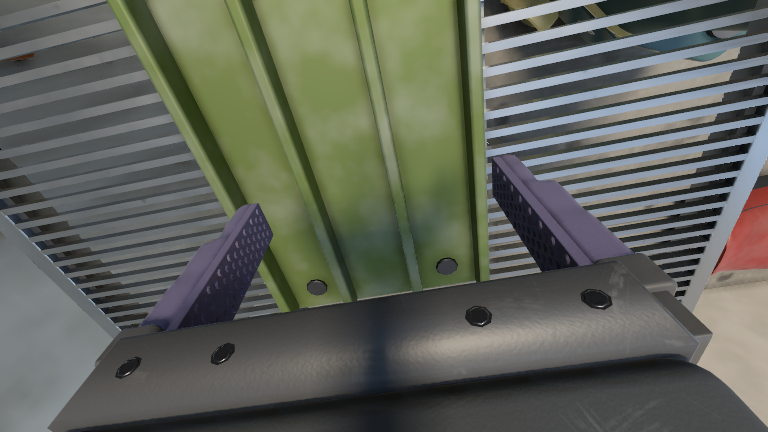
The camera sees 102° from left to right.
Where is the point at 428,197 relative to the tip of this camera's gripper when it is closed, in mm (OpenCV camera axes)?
(43, -8, 124)

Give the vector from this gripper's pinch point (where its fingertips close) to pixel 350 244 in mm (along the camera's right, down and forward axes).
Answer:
(-28, 36, 151)

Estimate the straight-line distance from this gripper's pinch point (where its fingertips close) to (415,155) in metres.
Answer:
0.115

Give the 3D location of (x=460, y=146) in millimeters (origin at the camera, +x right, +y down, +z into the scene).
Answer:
(61, -56, 252)

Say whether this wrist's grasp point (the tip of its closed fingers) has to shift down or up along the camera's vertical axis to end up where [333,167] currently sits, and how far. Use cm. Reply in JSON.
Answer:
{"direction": "up", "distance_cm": 3.2}

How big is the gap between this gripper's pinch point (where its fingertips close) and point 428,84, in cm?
12.0

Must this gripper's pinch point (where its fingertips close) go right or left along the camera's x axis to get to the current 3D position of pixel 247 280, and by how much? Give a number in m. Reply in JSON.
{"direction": "left", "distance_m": 0.052}

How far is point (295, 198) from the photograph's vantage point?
275 mm

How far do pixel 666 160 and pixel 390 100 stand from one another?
1.364 metres

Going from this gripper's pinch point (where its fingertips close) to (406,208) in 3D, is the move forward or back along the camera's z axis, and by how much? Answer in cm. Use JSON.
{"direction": "forward", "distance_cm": 10.5}

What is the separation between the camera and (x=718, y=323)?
1.348 meters

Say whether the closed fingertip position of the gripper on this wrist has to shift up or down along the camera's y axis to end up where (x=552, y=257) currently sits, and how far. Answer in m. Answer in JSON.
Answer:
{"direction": "down", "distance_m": 0.021}

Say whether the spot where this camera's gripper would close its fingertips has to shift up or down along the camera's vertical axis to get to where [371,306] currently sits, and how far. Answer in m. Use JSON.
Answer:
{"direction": "down", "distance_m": 0.027}

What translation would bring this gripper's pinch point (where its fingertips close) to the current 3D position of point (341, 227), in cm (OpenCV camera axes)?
(-3.5, 1.9, 14.0)

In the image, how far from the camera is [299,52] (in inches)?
8.45

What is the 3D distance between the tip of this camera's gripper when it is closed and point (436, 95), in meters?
0.120

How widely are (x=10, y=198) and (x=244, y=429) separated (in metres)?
0.407

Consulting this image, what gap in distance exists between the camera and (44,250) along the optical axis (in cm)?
31.4

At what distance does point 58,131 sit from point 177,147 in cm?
32.7

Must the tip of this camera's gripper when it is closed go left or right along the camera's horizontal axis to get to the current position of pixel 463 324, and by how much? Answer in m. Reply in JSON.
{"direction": "right", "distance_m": 0.019}
